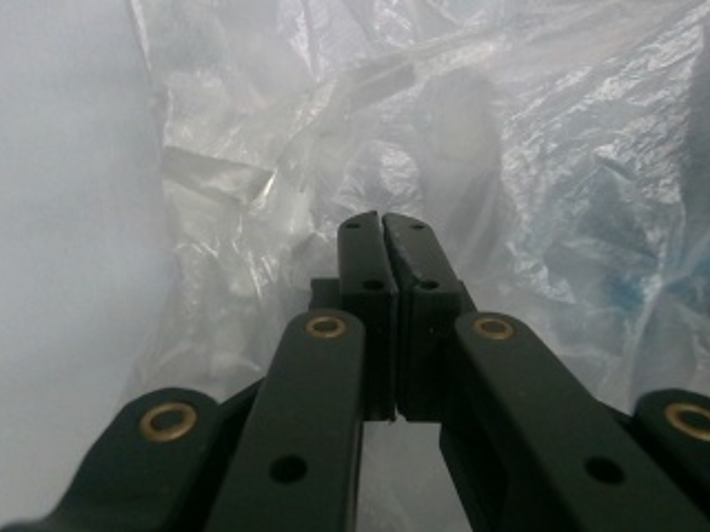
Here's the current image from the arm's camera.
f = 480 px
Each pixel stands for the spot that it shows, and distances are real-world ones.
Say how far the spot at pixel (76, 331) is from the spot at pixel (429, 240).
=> around 76 millimetres
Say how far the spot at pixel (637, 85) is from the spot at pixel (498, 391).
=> around 153 millimetres
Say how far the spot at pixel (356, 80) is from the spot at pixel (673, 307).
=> around 119 millimetres
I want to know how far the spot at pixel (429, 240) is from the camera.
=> around 102 millimetres
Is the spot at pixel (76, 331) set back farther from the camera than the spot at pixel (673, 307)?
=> no
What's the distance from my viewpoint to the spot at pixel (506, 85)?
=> around 154 millimetres
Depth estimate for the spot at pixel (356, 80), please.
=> around 136 millimetres
